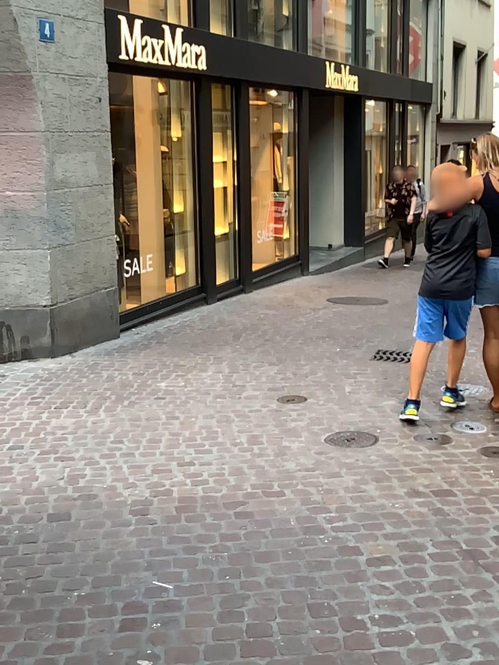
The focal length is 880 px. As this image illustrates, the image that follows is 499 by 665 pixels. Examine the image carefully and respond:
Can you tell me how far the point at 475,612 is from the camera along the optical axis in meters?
2.82

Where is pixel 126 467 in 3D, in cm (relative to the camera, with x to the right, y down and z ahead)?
(-59, 64, 430)

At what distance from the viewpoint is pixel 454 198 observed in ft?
15.7

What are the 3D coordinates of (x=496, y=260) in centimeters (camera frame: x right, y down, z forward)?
(135, -40, 482)

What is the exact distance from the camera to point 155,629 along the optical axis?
275 centimetres

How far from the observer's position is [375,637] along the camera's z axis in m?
2.68

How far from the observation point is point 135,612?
2.86 meters

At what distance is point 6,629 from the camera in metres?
2.77

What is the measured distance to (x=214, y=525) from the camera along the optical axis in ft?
11.7

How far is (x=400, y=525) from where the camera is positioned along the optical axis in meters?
3.55

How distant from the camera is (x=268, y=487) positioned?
4011 mm

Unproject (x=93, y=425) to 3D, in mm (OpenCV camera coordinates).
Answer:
(-874, 521, 5024)
